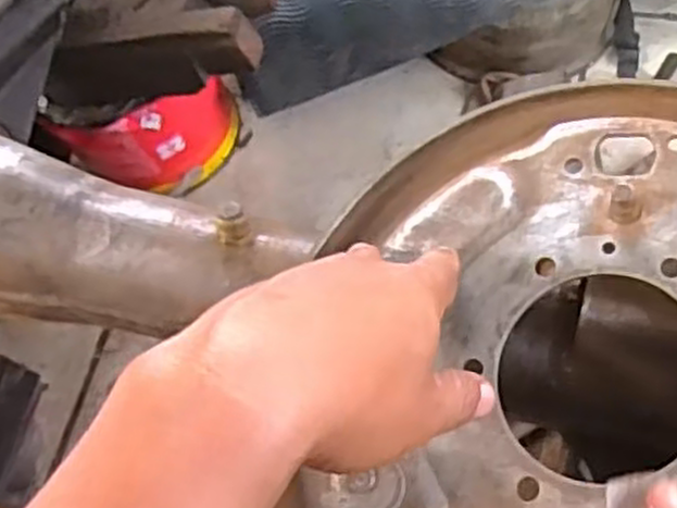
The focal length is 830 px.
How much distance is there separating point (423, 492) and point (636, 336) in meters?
0.116

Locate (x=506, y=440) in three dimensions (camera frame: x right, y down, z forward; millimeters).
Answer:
(73, 78, 342)

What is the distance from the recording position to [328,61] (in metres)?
0.761

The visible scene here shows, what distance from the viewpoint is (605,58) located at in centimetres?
81.3

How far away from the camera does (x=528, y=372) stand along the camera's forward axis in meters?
0.394

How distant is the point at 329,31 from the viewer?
75.9 centimetres

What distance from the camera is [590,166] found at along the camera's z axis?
0.383 metres

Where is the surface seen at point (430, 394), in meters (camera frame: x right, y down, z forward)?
(0.034, 0.047, 0.281)

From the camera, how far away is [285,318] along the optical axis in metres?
0.251

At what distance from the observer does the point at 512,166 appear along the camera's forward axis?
39.7 centimetres

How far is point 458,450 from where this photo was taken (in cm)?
34.8

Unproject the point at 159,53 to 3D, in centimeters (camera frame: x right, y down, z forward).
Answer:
(-12.4, -15.0, 65.8)

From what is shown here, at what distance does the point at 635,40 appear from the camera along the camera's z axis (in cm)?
80.5
